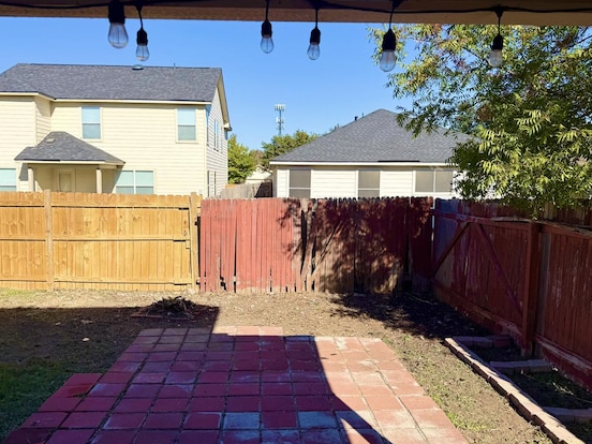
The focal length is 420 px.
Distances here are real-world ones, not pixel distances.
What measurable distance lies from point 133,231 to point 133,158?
9.50 metres

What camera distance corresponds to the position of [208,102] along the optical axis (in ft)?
50.6

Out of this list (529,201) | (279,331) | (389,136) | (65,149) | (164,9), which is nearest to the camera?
(164,9)

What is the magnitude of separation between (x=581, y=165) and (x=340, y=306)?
390cm

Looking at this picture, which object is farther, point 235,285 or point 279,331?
point 235,285

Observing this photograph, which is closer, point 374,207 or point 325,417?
point 325,417

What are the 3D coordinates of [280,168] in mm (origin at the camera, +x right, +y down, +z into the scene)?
(-606, -2061, 16314)

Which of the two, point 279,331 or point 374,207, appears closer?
point 279,331

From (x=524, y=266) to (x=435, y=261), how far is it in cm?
247

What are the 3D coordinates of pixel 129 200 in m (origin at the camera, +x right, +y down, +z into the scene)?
(-2.77, -0.37, 6.96)

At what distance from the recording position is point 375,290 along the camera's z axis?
738cm

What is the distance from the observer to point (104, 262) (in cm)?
710

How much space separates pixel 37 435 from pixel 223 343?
2.10m

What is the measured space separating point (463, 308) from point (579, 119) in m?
3.23

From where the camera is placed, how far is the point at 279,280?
7.16 m

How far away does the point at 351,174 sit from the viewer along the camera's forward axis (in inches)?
636

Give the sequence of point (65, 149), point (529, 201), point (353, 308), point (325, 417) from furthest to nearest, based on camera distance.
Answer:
point (65, 149), point (353, 308), point (529, 201), point (325, 417)

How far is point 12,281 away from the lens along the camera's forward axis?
7.11 m

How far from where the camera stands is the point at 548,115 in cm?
349

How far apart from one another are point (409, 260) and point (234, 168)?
78.8 ft

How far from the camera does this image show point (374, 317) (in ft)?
19.7

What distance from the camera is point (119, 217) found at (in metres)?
6.98

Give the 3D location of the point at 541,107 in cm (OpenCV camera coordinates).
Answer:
(209, -98, 363)
